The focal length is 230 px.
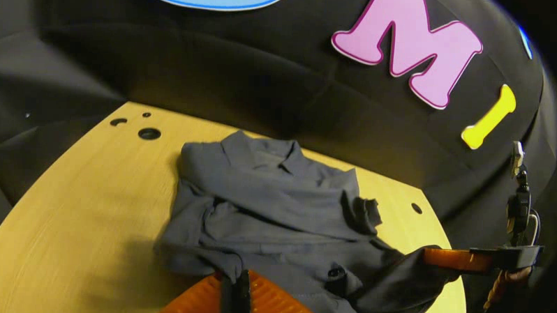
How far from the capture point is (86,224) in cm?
21.9

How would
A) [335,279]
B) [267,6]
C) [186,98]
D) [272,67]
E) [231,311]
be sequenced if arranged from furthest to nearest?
[186,98], [272,67], [267,6], [335,279], [231,311]

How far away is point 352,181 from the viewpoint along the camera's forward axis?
1.670 feet

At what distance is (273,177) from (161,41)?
1.332 ft

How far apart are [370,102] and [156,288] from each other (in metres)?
0.557

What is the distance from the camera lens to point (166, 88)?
481 mm

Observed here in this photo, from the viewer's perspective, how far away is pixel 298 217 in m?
0.364

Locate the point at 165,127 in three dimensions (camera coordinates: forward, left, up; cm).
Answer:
(49.0, 27.0, 8.5)

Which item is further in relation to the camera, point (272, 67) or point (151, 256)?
point (272, 67)

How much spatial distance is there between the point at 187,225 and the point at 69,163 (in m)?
0.295

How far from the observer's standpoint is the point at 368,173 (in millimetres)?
665

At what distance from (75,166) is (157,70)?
1.007 feet

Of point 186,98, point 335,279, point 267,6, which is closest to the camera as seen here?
point 335,279

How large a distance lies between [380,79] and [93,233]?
606 mm

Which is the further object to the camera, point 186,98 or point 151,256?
point 186,98

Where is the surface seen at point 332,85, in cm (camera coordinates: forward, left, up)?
(44.8, -12.0, 17.2)

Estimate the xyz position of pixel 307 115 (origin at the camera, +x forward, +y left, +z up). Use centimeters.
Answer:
(52.9, -7.2, 11.2)

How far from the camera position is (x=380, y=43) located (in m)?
0.352

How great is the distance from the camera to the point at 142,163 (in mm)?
372

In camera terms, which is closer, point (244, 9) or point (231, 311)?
point (231, 311)

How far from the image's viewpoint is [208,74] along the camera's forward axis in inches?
17.60

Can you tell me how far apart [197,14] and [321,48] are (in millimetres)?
246

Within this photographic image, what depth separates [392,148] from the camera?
582 millimetres
